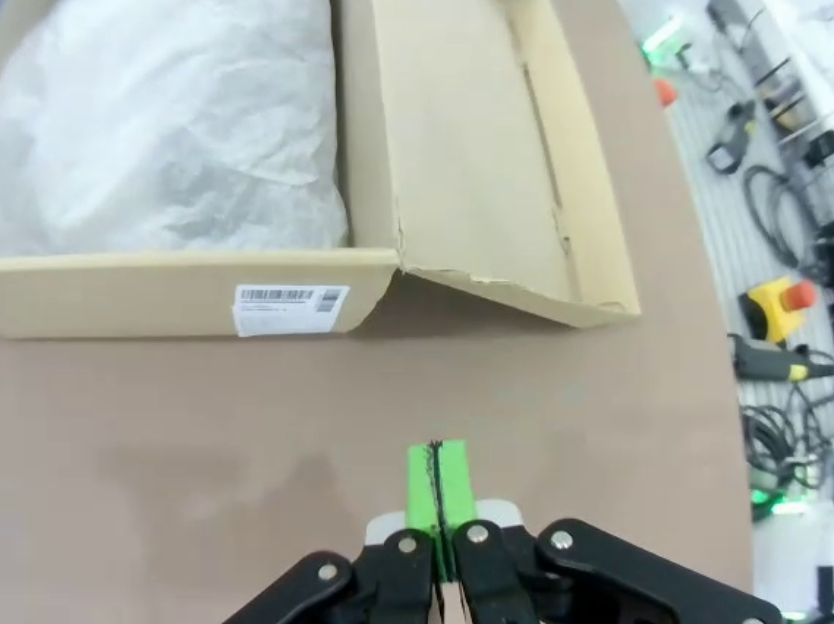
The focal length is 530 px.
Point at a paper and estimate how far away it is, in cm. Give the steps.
Position in the image: (267, 309)
Edges: (233, 310), (339, 310)
Span in pixels = 339 - 233 = 106 px
True span ≈ 5.0 cm
Distance = focal length × true span / span in pixels = 530 × 5.0 / 106 = 25.0 cm
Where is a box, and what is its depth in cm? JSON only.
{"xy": [475, 180], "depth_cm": 28.5}
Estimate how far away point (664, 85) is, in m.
0.554
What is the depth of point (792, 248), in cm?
70.8
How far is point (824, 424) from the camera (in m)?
0.609
